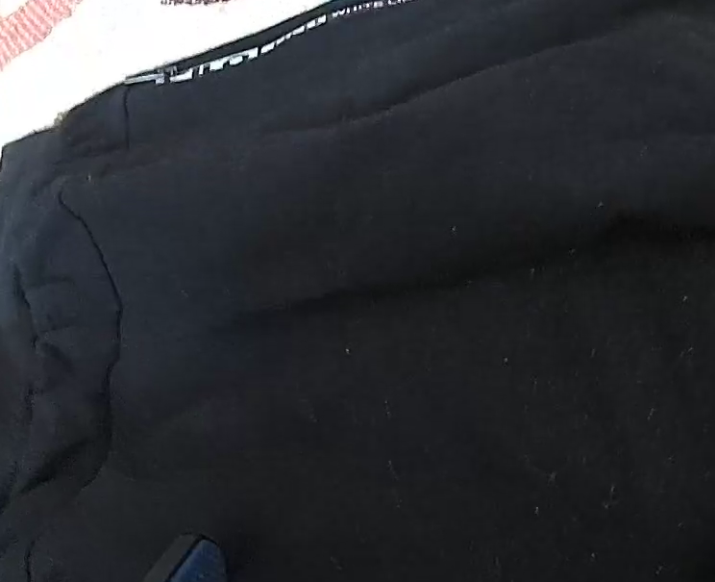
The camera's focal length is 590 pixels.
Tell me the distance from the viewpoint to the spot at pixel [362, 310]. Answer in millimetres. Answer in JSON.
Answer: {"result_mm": 139}
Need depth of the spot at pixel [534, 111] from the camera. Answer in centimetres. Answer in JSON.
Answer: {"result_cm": 13.6}
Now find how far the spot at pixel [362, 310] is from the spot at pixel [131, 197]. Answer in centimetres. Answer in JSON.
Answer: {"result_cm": 7.5}
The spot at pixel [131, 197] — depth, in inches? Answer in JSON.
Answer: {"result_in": 6.2}
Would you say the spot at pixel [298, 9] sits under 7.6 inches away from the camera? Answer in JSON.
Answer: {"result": false}
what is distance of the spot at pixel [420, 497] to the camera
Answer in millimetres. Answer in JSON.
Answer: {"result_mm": 115}
